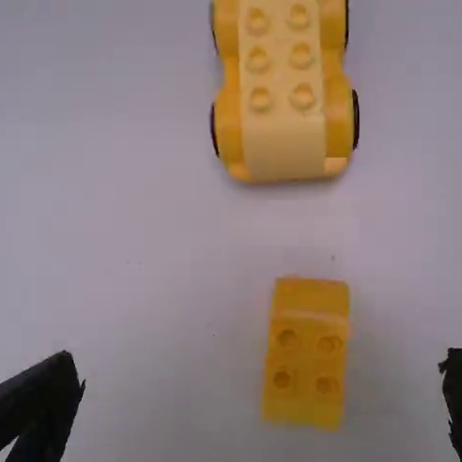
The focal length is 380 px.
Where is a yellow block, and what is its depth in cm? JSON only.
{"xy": [308, 324], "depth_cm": 14.6}
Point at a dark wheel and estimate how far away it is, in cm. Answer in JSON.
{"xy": [355, 98], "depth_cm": 15.1}
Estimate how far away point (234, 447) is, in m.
0.168
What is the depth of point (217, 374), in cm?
17.2
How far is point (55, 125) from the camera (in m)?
0.193
